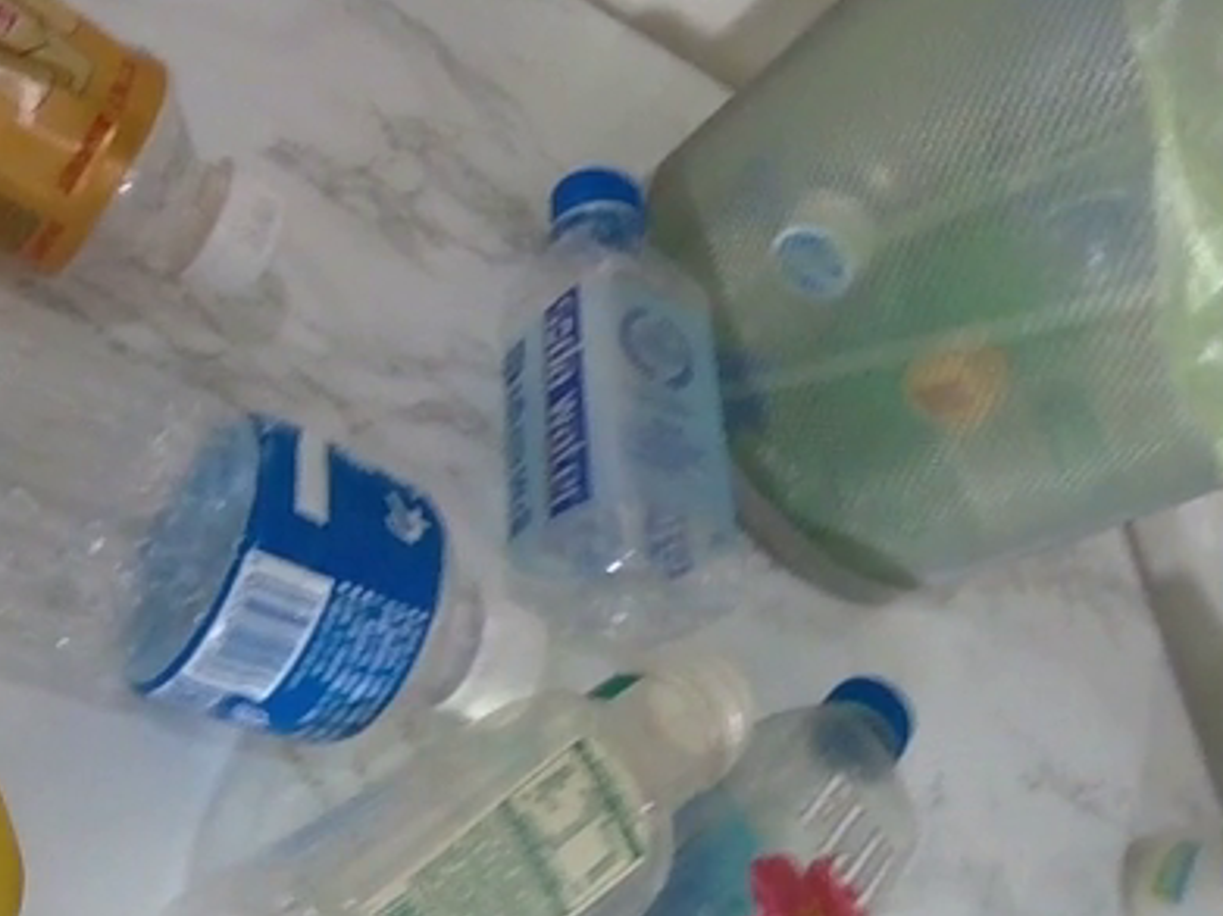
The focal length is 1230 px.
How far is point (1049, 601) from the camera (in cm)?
61.0
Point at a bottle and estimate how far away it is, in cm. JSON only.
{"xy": [624, 523], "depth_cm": 33.3}
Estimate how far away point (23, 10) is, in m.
0.26
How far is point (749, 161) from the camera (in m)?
0.43
